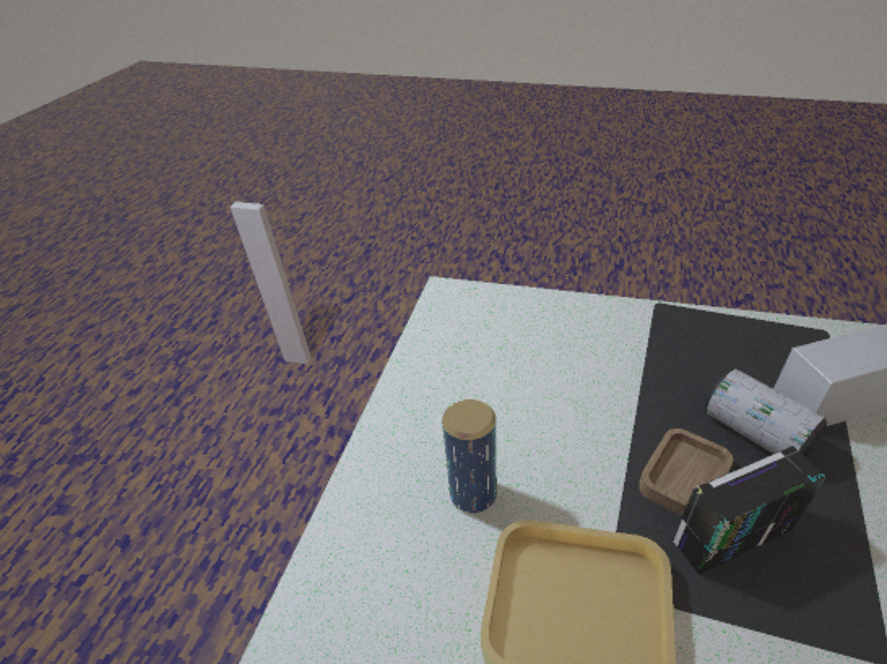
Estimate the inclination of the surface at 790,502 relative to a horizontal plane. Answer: About 89°.
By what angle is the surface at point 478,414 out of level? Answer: About 0°.
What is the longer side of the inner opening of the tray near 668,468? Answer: About 88 mm.
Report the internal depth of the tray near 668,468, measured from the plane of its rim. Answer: About 12 mm.
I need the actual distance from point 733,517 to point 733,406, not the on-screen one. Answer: About 201 mm.
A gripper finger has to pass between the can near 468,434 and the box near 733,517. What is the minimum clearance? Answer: About 195 mm.
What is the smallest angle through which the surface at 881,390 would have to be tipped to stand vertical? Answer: About 0°.
